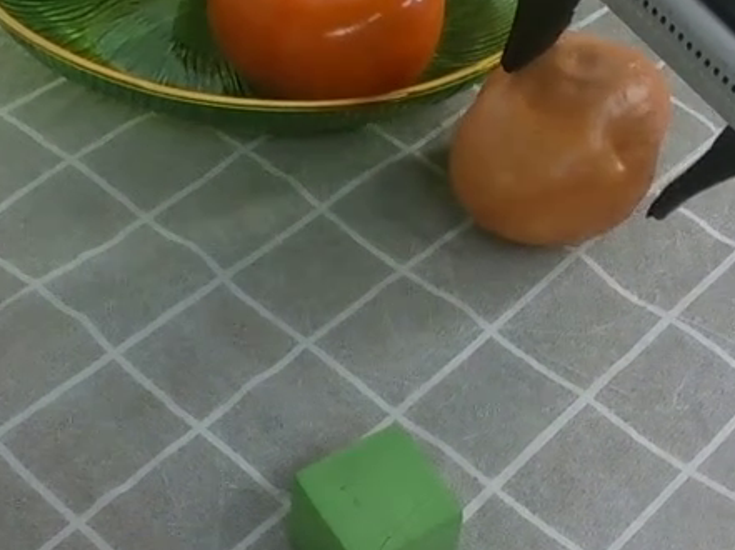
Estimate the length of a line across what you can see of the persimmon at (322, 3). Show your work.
True span ≈ 8.4 cm
Opposite edges: (207, 3), (444, 3)
Apparent span = 444 - 207 = 237 px
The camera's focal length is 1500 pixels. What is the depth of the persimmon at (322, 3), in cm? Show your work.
Distance from the camera = focal length × true span / apparent span = 1500 × 8.4 / 237 = 53.2 cm
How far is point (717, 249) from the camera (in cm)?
53.0
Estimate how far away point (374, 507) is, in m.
0.408
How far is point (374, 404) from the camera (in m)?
0.474
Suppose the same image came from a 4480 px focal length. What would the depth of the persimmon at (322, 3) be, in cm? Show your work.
Distance from the camera = focal length × true span / apparent span = 4480 × 8.4 / 237 = 158.8 cm
